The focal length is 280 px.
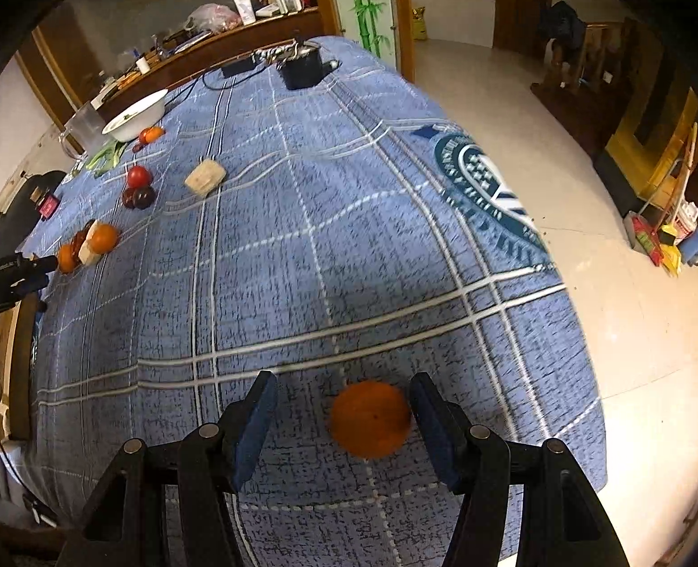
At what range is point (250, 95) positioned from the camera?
0.33 meters

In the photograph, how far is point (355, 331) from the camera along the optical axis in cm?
13.9

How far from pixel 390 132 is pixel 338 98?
0.11 m

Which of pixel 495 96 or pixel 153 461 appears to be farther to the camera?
pixel 495 96

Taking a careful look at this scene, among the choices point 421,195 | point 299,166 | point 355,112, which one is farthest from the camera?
point 355,112

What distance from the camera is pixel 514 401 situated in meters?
0.11

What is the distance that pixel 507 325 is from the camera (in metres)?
0.12

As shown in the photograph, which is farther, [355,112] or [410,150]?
[355,112]

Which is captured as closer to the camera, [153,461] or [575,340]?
[153,461]

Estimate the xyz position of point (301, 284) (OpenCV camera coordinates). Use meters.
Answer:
(-0.027, 0.000, 0.157)

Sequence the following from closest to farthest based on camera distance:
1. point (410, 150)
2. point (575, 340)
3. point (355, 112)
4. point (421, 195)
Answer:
1. point (575, 340)
2. point (421, 195)
3. point (410, 150)
4. point (355, 112)

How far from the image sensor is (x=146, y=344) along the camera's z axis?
0.499 ft

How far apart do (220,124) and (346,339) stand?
33.3cm

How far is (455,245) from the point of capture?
0.15 metres

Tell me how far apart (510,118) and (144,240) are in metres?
2.11

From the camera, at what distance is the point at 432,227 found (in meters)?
0.15

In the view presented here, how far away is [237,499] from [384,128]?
28.1 centimetres

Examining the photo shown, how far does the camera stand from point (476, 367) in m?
0.12

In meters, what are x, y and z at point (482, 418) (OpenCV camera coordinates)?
(0.063, 0.062, 0.107)

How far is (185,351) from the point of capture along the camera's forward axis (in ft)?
0.48

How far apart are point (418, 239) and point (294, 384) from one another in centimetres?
10.3

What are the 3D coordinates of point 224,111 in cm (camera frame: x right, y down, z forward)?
(-17.6, -25.3, 31.2)

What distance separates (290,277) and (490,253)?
0.12 meters
